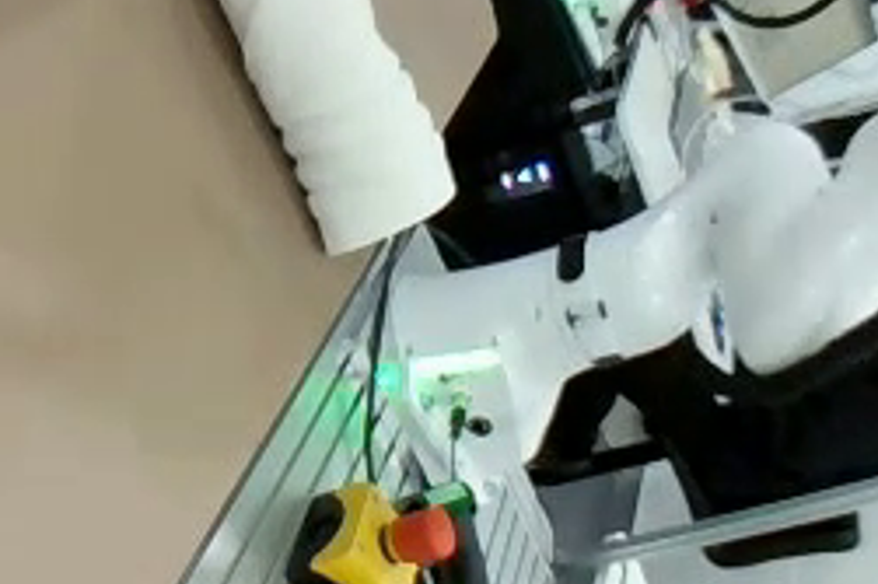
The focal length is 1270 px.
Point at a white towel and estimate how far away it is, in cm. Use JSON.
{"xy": [323, 50], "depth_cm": 65.7}
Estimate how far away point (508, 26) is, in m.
2.020
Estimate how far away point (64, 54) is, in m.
0.547
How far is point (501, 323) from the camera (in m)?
1.068
